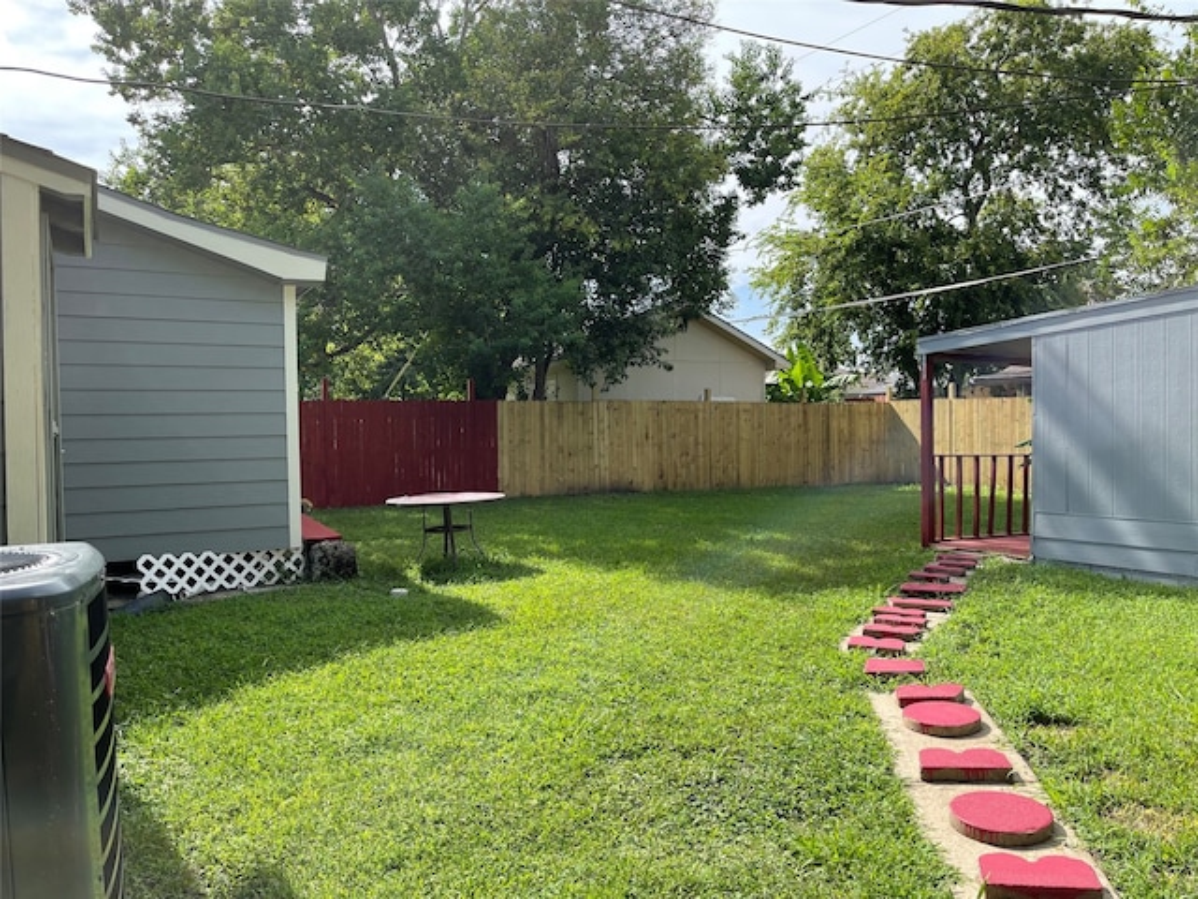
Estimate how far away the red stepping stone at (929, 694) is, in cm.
390.0
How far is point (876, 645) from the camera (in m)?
4.797
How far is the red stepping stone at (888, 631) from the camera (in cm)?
509.8
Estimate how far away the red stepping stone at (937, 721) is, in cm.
357.8
